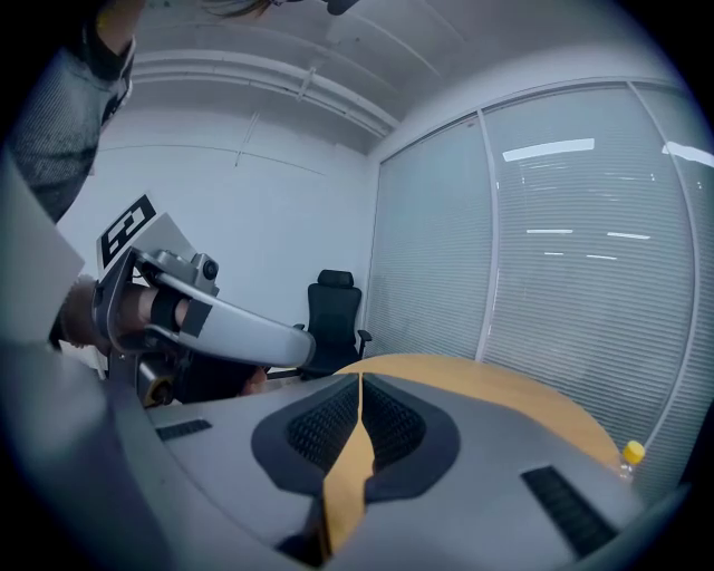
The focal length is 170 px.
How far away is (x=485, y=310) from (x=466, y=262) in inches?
11.50

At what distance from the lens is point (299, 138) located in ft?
4.27

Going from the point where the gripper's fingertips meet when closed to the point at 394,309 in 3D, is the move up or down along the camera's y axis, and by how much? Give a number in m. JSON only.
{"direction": "down", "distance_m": 0.116}

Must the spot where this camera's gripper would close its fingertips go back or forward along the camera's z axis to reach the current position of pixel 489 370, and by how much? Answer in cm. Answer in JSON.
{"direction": "forward", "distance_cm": 52.1}

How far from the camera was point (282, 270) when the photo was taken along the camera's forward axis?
140.3 cm

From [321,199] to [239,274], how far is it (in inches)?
40.19

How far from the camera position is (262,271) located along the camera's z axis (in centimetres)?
131.3

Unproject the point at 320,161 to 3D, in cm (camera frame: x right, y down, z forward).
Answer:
(-38.3, -128.4, 144.6)

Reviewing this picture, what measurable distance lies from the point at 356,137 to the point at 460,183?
4.924 feet

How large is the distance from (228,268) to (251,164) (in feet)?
3.04

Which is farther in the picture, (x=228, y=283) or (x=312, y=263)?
(x=312, y=263)

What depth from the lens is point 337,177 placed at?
1560 mm

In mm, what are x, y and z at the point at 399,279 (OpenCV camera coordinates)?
(322, -71, 1298)

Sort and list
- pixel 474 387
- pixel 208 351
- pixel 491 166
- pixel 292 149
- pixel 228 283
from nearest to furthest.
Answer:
pixel 208 351
pixel 474 387
pixel 491 166
pixel 228 283
pixel 292 149

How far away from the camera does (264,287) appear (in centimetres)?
133.7

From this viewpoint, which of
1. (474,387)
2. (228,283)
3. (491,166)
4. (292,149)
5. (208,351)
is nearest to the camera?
(208,351)

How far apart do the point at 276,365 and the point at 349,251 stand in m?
1.69

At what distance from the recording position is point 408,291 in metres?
1.22

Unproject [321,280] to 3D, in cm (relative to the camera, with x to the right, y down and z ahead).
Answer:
(-34.4, -7.4, 155.2)

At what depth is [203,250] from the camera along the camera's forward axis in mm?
1036

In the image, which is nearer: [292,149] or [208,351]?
[208,351]

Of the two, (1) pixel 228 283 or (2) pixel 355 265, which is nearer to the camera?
(1) pixel 228 283

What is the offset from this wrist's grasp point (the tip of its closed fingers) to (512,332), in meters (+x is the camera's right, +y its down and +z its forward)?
(0.772, 0.168, 0.549)

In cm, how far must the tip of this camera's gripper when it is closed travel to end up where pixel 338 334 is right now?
146.0

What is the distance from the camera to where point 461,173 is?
0.88 metres

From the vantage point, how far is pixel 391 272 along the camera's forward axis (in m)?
1.38

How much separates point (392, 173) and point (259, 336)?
5.773 ft
